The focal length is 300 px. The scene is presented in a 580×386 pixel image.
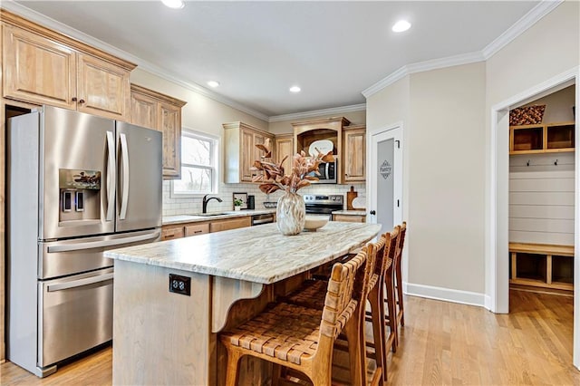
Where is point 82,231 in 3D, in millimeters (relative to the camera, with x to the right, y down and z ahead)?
(-1510, 280, 2188)

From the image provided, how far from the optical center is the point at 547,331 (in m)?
2.64

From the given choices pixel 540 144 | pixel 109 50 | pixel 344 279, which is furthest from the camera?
pixel 540 144

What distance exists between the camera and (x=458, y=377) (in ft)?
6.54

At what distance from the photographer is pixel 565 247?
11.7 ft

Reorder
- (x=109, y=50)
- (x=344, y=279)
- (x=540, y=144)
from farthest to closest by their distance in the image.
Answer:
(x=540, y=144)
(x=109, y=50)
(x=344, y=279)

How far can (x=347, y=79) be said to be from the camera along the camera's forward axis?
13.4 feet

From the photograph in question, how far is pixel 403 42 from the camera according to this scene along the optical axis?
3.05 m

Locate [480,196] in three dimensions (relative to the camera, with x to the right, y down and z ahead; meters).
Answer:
(2.07, 0.03, 3.27)

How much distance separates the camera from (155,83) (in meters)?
3.66

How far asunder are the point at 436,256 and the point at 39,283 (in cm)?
370

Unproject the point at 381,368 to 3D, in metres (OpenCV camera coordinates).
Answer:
(0.57, 1.08, 1.86)

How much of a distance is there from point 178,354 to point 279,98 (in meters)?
4.22

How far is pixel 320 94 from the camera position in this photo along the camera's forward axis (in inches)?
187

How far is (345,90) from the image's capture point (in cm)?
452

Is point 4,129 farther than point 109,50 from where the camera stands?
No

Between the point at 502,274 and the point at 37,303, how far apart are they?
4023mm

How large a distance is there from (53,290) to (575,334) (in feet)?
11.9

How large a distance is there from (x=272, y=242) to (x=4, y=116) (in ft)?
6.92

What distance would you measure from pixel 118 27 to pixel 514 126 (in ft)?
14.6

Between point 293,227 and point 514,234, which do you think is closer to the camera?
point 293,227

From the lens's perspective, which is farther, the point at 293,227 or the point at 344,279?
the point at 293,227

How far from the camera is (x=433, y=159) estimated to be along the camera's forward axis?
350 cm
